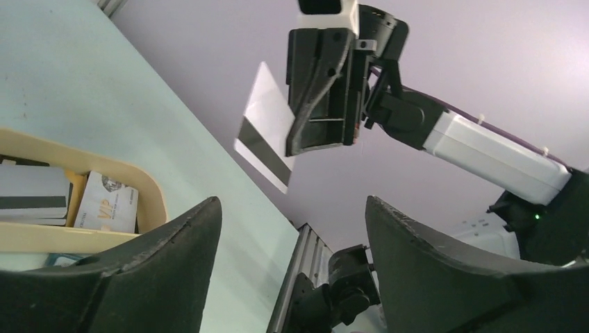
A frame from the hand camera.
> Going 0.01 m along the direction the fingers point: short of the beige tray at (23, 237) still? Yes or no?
Yes
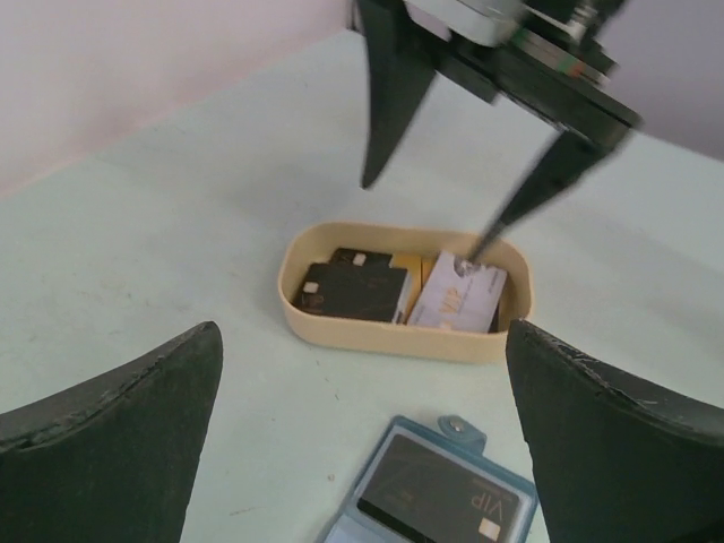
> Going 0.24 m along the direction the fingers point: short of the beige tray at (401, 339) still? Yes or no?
No
